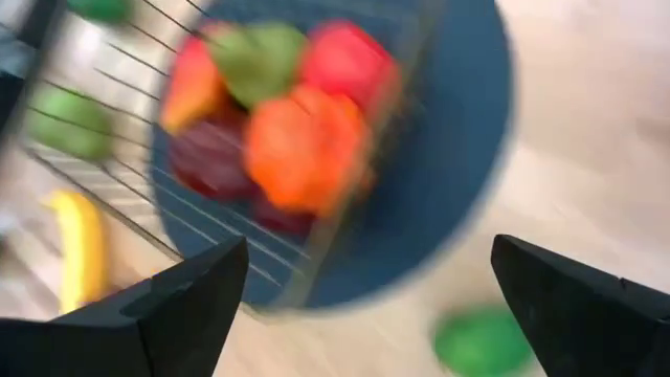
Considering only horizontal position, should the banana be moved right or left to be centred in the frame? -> right
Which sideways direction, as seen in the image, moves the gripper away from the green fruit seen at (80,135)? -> right
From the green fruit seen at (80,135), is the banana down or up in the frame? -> down
